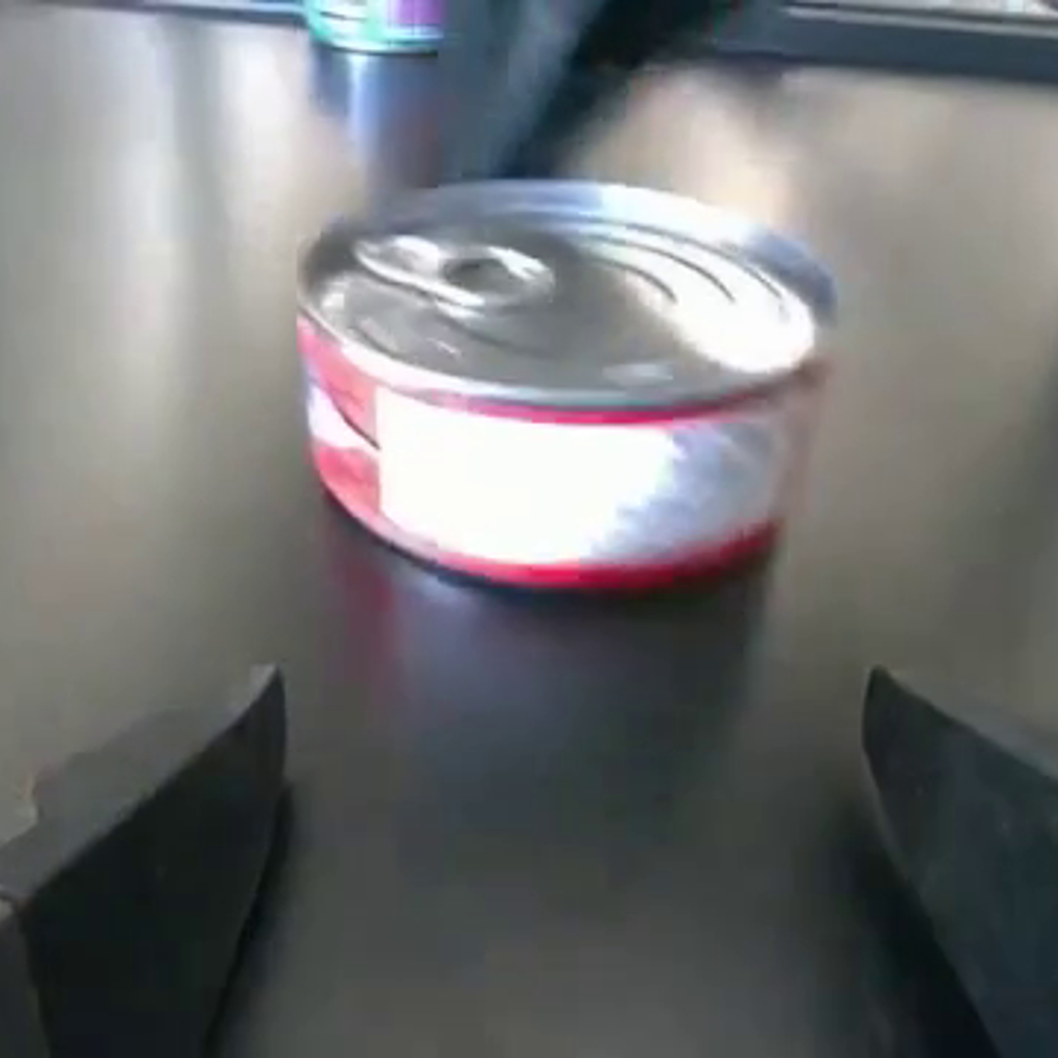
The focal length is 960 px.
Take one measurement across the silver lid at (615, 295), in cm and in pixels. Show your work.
Real size ≈ 8.2 cm
Edge pixels: (304, 295), (833, 295)
Apparent size = 833 − 304 = 529 px
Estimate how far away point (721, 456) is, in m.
0.130
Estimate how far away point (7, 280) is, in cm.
21.9
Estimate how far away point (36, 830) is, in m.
0.067
